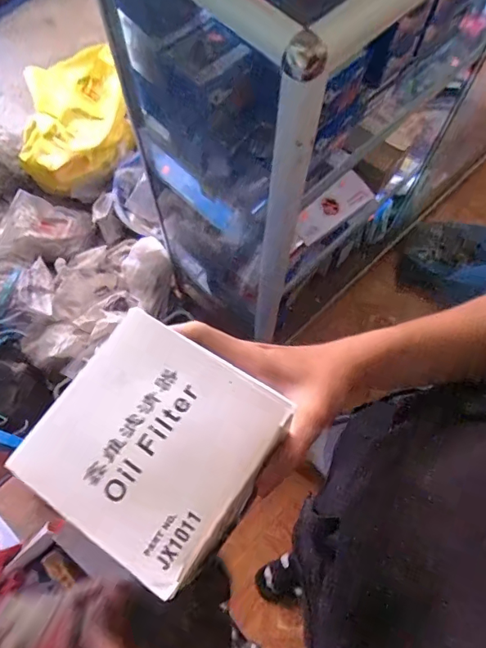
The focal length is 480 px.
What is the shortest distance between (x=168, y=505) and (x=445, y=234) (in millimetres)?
1614

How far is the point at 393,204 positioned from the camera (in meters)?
1.552

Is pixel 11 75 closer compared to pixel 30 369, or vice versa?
pixel 30 369

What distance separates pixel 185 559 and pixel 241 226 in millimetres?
874

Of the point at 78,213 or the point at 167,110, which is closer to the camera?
the point at 167,110

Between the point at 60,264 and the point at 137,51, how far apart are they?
848 mm

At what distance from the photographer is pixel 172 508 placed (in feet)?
0.802

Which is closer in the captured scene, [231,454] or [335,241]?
[231,454]

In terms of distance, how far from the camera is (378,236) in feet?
5.338

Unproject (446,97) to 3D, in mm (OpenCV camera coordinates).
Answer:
(556, -618, 1317)

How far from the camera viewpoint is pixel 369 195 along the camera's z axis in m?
1.193

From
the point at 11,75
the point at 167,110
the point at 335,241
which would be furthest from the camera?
the point at 11,75

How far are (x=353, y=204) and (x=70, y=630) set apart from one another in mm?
1085

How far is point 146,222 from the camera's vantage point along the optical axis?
5.215 feet

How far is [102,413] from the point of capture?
10.29 inches

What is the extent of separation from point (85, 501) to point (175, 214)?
39.66 inches

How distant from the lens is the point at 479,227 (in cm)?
170.0

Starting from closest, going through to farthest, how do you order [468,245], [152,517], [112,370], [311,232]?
[152,517] → [112,370] → [311,232] → [468,245]

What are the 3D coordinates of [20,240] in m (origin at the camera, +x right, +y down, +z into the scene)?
(-0.701, -0.262, 1.520)

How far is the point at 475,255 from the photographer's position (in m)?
1.596

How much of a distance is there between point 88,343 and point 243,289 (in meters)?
0.463

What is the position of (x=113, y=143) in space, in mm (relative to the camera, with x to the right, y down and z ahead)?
(-427, -594, 1587)

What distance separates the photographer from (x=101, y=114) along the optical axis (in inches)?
69.35
